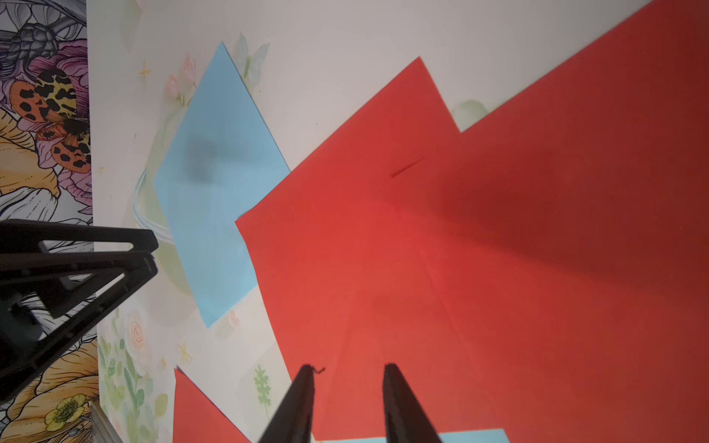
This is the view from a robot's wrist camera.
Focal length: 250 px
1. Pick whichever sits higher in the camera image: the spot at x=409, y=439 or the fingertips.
The fingertips are higher in the camera image.
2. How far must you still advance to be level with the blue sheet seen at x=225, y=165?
Roughly 18.6 cm.
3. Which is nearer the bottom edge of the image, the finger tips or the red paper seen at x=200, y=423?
The red paper seen at x=200, y=423 is closer to the bottom edge than the finger tips.
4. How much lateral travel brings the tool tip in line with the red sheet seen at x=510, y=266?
From here, 8.5 cm right.
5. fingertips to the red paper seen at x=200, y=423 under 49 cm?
yes
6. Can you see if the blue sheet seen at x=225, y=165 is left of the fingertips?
yes
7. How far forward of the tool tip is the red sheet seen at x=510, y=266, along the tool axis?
4.7 cm.
